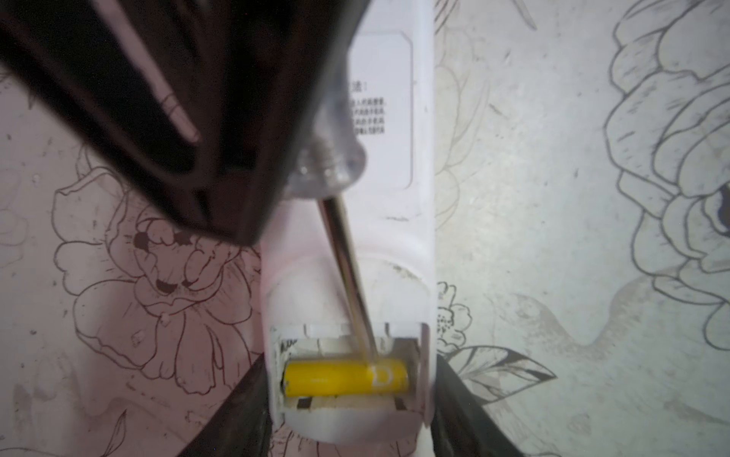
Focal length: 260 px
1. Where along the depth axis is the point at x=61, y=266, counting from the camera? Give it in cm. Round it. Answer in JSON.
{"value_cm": 10}
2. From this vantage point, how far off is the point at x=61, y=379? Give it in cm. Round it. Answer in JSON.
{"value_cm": 11}
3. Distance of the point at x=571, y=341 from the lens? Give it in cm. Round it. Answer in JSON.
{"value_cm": 9}
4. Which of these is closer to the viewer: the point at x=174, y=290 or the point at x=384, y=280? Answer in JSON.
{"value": "point at x=384, y=280"}
